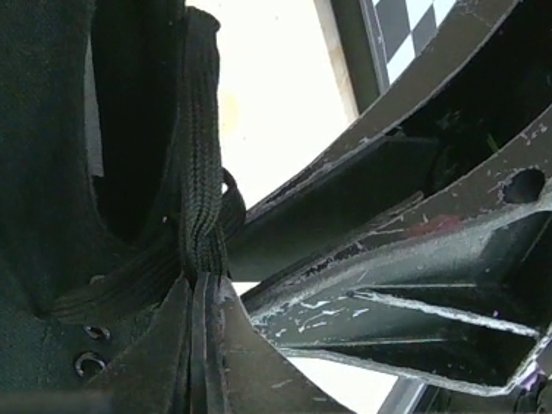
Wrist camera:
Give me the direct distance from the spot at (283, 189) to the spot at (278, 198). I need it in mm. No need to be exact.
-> 3 millimeters
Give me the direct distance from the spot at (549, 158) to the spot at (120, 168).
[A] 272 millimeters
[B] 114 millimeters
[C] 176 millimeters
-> [B] 114 millimeters
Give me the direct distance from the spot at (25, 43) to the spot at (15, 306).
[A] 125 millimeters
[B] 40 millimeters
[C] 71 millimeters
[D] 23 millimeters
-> [C] 71 millimeters
